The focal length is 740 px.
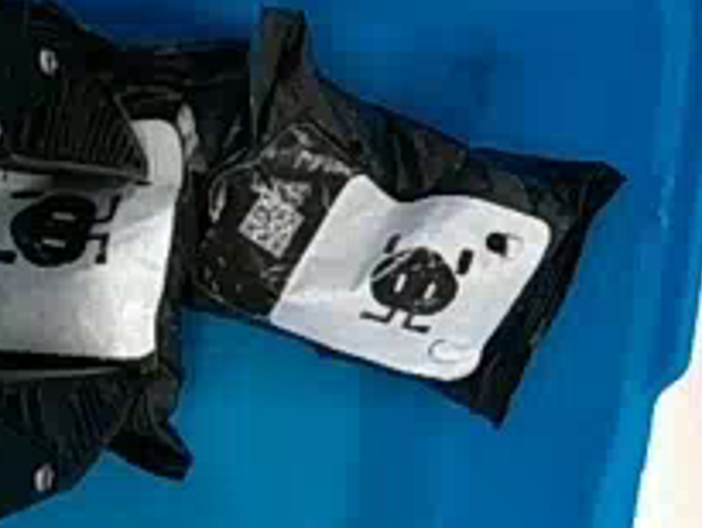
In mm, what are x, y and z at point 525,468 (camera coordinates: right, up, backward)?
(55, -64, -229)

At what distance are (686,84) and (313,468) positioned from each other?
161 millimetres

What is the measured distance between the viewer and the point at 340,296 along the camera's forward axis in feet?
0.652

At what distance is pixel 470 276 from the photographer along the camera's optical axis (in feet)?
0.662

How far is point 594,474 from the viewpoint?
207 millimetres

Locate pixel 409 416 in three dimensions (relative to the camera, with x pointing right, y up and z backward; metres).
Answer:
(0.020, -0.052, -0.252)

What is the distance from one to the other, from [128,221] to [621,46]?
13.8 cm

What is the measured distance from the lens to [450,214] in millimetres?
199

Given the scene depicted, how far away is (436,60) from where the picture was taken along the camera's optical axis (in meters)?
0.237

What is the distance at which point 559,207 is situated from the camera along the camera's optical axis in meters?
0.201

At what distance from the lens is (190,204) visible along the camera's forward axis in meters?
0.187

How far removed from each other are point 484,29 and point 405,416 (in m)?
0.128

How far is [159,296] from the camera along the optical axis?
0.570 feet

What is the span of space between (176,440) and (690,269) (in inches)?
5.65

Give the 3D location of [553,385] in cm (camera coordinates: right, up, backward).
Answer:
(6.1, -3.7, -22.2)

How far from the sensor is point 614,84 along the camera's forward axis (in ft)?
0.667

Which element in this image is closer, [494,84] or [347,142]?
[347,142]

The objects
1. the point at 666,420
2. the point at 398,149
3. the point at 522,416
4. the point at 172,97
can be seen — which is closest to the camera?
the point at 172,97

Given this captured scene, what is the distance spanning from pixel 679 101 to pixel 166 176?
13.3 cm

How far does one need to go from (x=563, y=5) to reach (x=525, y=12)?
0.44 inches

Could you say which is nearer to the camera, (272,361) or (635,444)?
(635,444)

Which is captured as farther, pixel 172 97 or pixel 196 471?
pixel 196 471

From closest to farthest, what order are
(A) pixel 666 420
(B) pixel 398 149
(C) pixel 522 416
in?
(B) pixel 398 149
(C) pixel 522 416
(A) pixel 666 420
